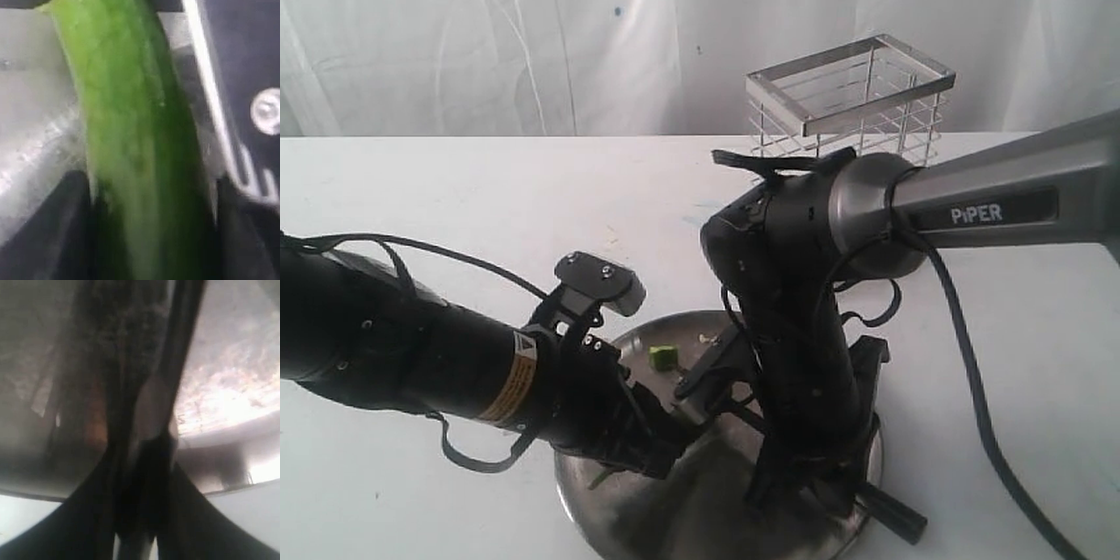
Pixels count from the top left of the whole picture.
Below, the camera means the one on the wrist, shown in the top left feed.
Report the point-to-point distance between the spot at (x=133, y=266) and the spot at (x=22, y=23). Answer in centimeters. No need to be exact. 11
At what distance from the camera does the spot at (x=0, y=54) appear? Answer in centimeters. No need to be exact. 16
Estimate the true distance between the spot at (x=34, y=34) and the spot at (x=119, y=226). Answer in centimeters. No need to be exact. 9
